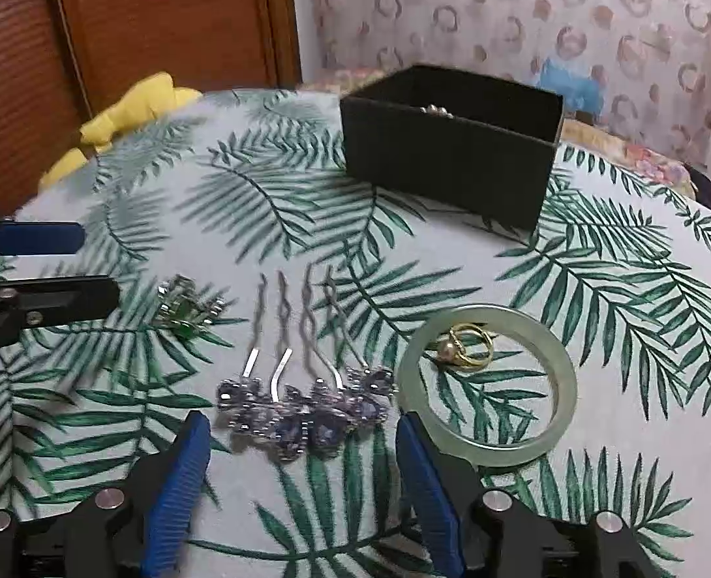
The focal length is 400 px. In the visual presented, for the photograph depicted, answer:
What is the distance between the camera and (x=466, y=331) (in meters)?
0.168

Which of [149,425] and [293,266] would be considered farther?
[293,266]

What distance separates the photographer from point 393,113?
0.701 feet

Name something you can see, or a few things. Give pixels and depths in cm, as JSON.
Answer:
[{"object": "pearl", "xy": [466, 348], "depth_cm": 16.1}, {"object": "purple-jewelled hair comb", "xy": [306, 410], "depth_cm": 13.2}]

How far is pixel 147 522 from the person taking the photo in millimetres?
63

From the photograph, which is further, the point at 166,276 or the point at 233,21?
the point at 233,21

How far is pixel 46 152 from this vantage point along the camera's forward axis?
0.711 m

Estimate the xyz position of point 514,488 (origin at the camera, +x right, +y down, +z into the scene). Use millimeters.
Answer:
(57, 66, 118)

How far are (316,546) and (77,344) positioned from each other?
151 mm

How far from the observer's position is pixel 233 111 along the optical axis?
38.9 centimetres

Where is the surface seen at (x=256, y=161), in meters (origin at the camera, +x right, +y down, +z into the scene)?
(-0.073, -0.099, 0.290)

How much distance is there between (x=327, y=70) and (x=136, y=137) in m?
2.177

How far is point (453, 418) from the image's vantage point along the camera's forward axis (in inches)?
5.47

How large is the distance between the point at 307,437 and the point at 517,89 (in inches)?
11.45

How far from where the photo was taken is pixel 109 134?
0.589 metres

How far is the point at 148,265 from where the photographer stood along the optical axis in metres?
0.205

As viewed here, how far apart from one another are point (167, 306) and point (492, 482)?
0.163m

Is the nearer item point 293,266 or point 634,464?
point 634,464
